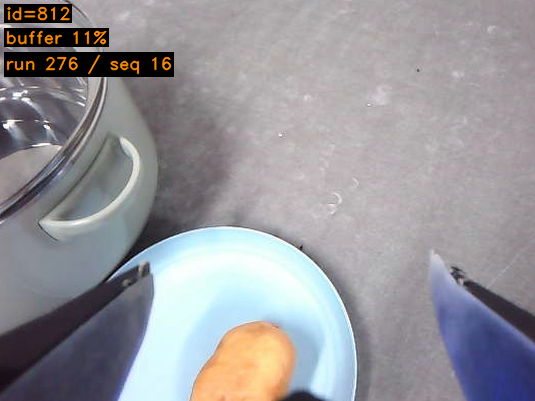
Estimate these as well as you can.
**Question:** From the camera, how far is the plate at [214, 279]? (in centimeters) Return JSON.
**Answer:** {"result_cm": 36.7}

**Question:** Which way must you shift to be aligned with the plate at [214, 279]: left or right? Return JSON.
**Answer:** {"result": "left"}

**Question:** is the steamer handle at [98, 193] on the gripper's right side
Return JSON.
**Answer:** {"result": false}

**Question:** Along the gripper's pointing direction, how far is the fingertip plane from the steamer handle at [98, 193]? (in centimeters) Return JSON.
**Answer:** {"result_cm": 15.8}

